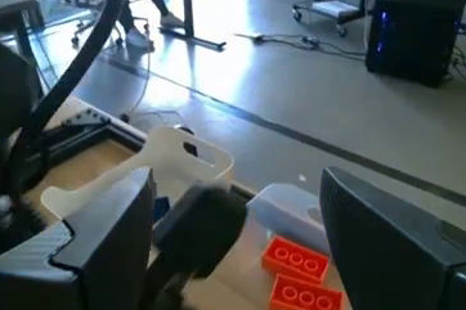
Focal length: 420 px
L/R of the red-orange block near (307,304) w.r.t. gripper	right
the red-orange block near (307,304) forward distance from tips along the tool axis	206 mm
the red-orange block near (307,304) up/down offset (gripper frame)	down by 249 mm
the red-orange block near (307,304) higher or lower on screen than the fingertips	lower
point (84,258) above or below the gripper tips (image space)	below
